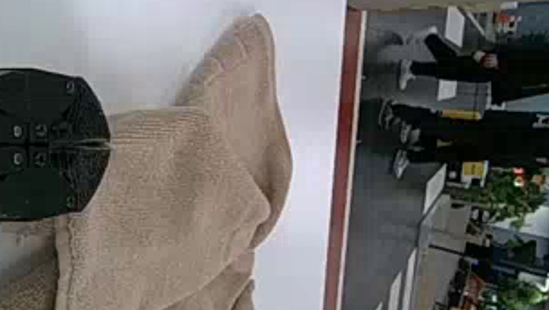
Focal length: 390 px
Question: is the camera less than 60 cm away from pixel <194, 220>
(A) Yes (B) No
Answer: A

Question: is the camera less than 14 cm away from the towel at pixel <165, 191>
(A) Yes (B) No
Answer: B

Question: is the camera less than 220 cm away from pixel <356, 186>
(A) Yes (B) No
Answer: B

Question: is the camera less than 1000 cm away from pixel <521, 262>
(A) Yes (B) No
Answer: A

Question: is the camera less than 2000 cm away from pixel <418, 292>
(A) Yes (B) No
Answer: A

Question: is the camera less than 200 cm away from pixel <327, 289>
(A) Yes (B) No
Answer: B

